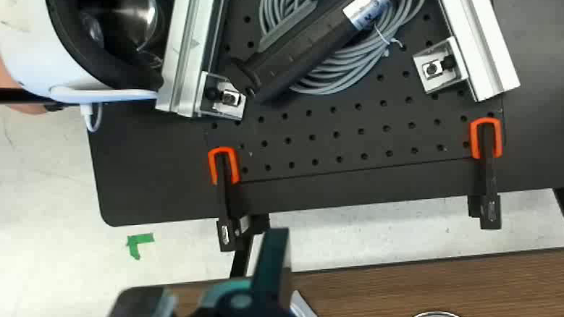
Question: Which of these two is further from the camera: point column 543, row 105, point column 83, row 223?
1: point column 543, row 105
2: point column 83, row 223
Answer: 2

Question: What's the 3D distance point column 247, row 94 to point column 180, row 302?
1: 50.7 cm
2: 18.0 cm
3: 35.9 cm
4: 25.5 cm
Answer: 4

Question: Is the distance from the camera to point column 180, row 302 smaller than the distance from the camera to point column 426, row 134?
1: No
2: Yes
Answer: 1

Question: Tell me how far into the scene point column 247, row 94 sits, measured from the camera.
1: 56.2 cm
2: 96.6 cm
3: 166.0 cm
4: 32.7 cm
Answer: 1

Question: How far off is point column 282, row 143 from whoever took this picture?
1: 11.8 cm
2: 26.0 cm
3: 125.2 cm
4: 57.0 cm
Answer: 4

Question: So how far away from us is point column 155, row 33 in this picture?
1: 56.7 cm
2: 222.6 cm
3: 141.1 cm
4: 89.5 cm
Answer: 1

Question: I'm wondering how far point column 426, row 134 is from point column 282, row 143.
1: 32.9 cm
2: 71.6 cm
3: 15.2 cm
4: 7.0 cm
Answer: 3

